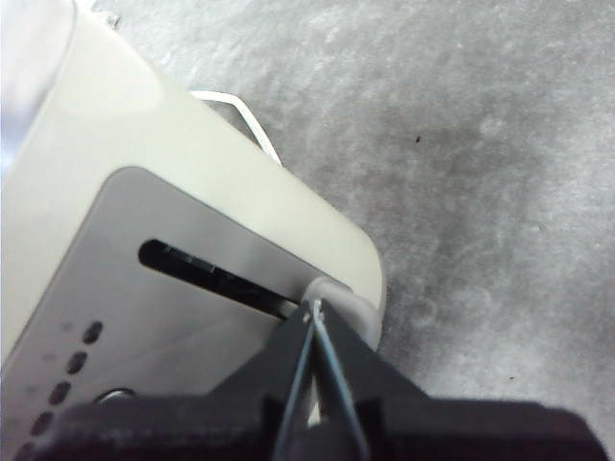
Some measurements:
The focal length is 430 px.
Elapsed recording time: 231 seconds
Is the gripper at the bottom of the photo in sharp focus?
No, the gripper appears blurred.
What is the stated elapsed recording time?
231 seconds
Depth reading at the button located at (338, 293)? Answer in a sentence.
In camera coordinates, the button located at (338, 293) has a depth of 0.154m.
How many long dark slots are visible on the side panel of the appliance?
There is one long dark slot on the side panel.
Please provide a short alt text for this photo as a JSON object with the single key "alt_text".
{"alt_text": "A white toaster with a grey side panel on a mottled grey surface, with a dark gripper in the foreground."}
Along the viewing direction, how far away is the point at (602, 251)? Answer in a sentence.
The point at (602, 251) appears at a camera distance of 0.175m.
